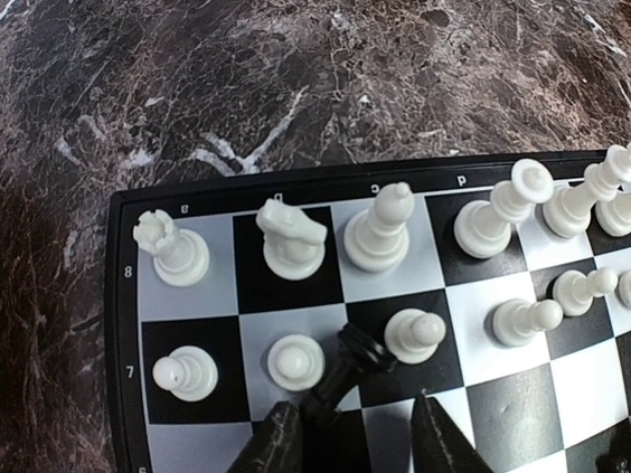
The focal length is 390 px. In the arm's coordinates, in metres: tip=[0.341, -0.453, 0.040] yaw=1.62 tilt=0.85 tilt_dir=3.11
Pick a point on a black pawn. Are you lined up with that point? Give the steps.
Black pawn: at (364, 357)
Where the gripper would land if lowered straight down: (355, 414)
Error right in the picture: about 0.001 m
Error up in the picture: about 0.016 m
Picture right, in the arm's axes = (cos(yaw), sin(yaw)) = (cos(1.62), sin(1.62)) = (-0.049, 0.999)
Picture up, in the arm's axes = (-sin(yaw), cos(yaw)) = (-0.999, -0.049)
Move = error right * picture right + error up * picture up = 0.001 * (-0.049, 0.999) + 0.016 * (-0.999, -0.049) = (-0.016, 0.000) m
Target = tip + move = (0.341, -0.453) + (-0.016, 0.000) = (0.325, -0.453) m
Distance to move = sqrt((-0.016)^2 + 0.000^2) = 0.016 m
Lined up (within 0.02 m)? 0.016 < 0.02, so yes
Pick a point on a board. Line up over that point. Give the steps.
Board: at (543, 407)
Where the gripper would land if lowered straight down: (355, 414)
Error right in the picture: about 0.060 m
Error up in the picture: about -0.004 m
Picture right, in the arm's axes = (cos(yaw), sin(yaw)) = (cos(1.62), sin(1.62)) = (-0.049, 0.999)
Picture up, in the arm's axes = (-sin(yaw), cos(yaw)) = (-0.999, -0.049)
Move = error right * picture right + error up * picture up = 0.060 * (-0.049, 0.999) + (-0.004) * (-0.999, -0.049) = (0.001, 0.060) m
Target = tip + move = (0.341, -0.453) + (0.001, 0.060) = (0.342, -0.393) m
Distance to move = sqrt(0.001^2 + 0.060^2) = 0.060 m
Lined up already (within 0.02 m)? 0.060 >= 0.02, so no
